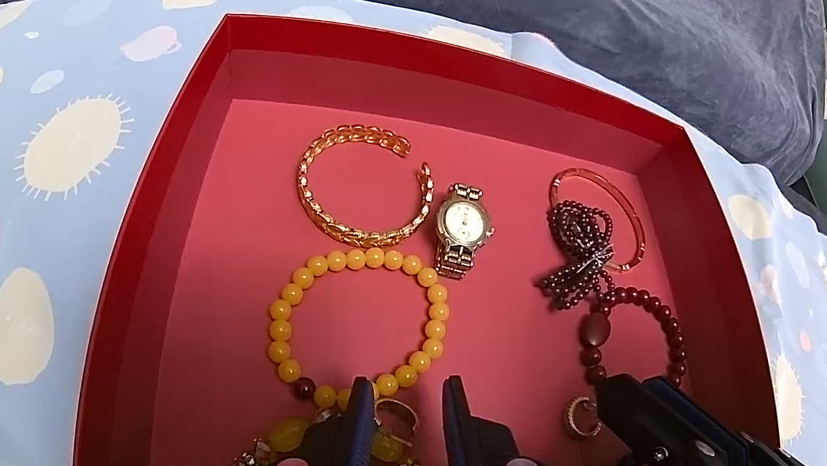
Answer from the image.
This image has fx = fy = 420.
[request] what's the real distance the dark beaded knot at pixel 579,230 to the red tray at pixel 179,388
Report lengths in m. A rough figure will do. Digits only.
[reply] 0.18
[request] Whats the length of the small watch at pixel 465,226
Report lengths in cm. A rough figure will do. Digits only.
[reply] 4
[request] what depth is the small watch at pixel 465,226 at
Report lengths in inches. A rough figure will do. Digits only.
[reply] 6
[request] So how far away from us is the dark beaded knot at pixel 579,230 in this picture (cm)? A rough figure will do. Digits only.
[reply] 18
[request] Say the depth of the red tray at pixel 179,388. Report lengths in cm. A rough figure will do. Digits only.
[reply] 12
